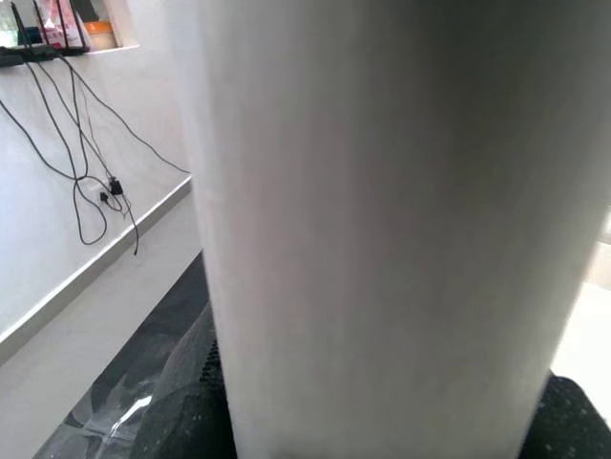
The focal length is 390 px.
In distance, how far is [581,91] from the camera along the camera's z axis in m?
0.039

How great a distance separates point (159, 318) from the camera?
28.1 cm

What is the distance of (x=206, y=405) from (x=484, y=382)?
4.4cm

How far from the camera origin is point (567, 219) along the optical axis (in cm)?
4.7

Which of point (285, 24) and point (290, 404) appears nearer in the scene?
point (285, 24)

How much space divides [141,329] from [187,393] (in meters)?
0.235

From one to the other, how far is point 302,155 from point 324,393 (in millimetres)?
35

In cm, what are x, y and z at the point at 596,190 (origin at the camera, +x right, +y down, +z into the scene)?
(3.5, -0.4, 4.7)

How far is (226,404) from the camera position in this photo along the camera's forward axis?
0.067 meters

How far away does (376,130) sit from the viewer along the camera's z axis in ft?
0.132

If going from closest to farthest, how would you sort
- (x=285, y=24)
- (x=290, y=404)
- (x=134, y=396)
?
(x=285, y=24) < (x=290, y=404) < (x=134, y=396)

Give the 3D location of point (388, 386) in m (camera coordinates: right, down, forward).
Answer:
(0.011, 0.022, 0.054)

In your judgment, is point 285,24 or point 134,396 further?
point 134,396

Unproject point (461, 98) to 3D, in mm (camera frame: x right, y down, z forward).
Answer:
(16, -13, 38)

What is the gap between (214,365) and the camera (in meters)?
0.069

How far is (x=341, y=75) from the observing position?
0.128 feet

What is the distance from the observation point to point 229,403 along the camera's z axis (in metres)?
0.066

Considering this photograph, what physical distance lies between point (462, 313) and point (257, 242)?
2.8cm

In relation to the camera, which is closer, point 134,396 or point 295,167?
point 295,167

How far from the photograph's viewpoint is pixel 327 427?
0.059m

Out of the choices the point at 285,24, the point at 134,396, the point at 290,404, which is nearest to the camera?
the point at 285,24
